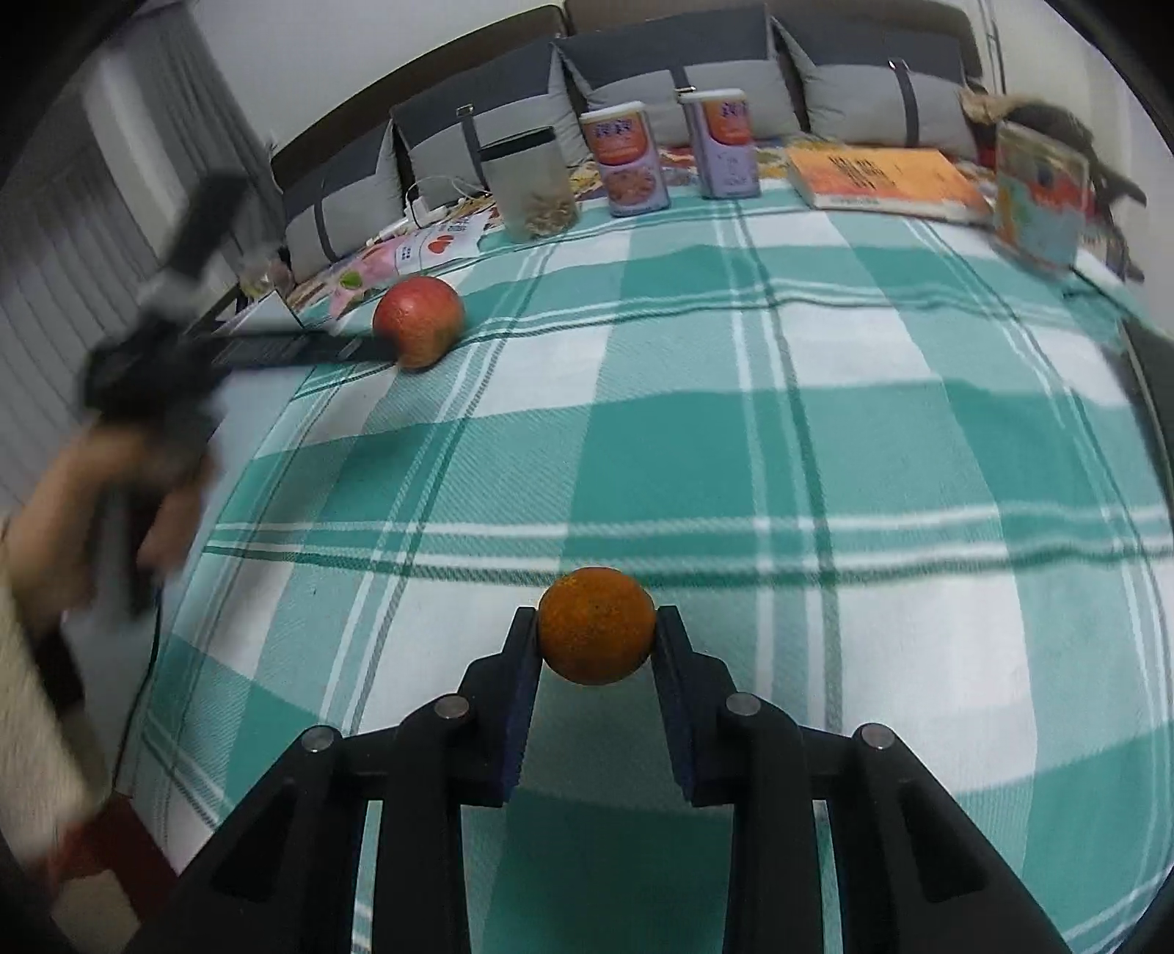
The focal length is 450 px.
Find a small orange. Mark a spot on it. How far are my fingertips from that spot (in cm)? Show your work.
Where the fingertips would meet: at (597, 629), depth ≈ 12.9 cm
Small orange: at (596, 617), depth ≈ 10.9 cm
Forward = object depth − fingertip depth = 10.9 − 12.9 = -2.0 cm
Right of the fingertips ≈ 0.0 cm
Down from the fingertips ≈ -0.9 cm
Straight-line distance = √(forward² + right² + down²) = √((-2.0)² + 0.0² + (-0.9)²) = 2.2 cm
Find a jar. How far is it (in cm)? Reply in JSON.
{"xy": [523, 166], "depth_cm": 35.3}
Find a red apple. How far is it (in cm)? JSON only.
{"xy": [422, 312], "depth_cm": 26.7}
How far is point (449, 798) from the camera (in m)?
0.05
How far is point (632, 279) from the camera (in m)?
0.30
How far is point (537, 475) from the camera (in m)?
0.21
